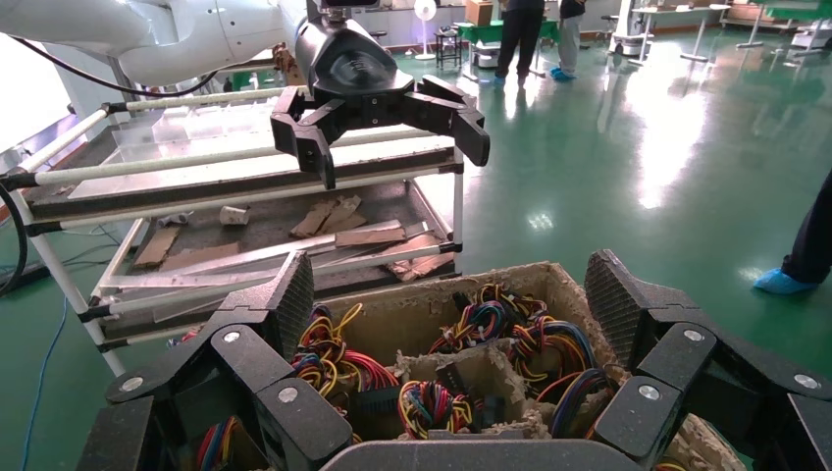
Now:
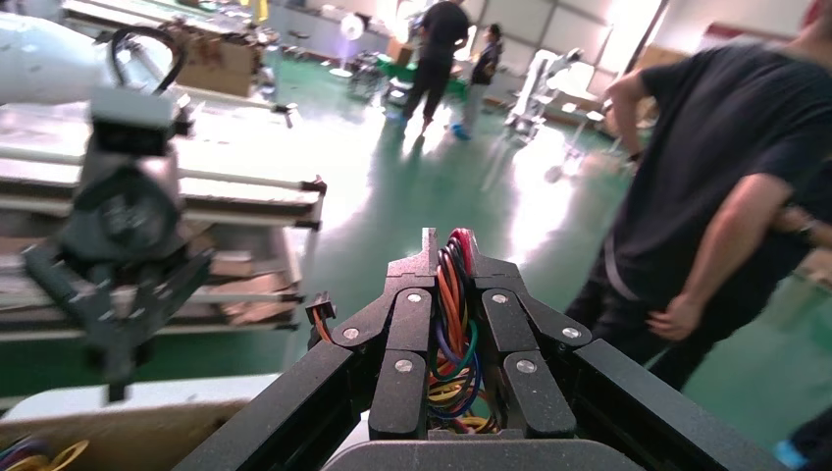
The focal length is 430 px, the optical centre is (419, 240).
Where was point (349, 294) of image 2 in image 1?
[494, 251]
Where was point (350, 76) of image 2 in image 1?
[435, 56]
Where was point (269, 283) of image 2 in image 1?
[424, 241]
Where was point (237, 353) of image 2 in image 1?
hidden
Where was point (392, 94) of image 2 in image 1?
[481, 59]
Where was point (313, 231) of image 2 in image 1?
[458, 173]
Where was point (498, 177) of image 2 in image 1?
[614, 110]
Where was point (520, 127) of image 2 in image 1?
[627, 49]
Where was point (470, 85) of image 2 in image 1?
[561, 22]
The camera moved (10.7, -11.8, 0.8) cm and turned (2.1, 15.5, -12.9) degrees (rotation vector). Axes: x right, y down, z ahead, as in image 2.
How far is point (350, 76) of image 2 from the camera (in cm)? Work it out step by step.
Same point in image 1: (435, 56)
Lens distortion: small
Without the rotation = (435, 56) rotated by (-2.1, -15.5, 12.9) degrees = (358, 67)
Shift in y = 67 - 76 = -9 px, too small to triangulate
Estimated depth ~ 552.7 cm
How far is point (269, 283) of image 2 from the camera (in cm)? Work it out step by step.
Same point in image 1: (424, 241)
Lens distortion: small
Without the rotation = (424, 241) rotated by (-2.1, -15.5, 12.9) degrees = (304, 245)
Shift in y = 245 - 283 = -38 px
Pixels from centre = 245 - 240 = 5 px
Depth = (focal length * move down - pixels from centre * move ahead) / shift = (430 * (-11.8) - 5 * 0.8) / (-38) = (-5074 - 4) / (-38) = -5078 / (-38) = 133.6 cm
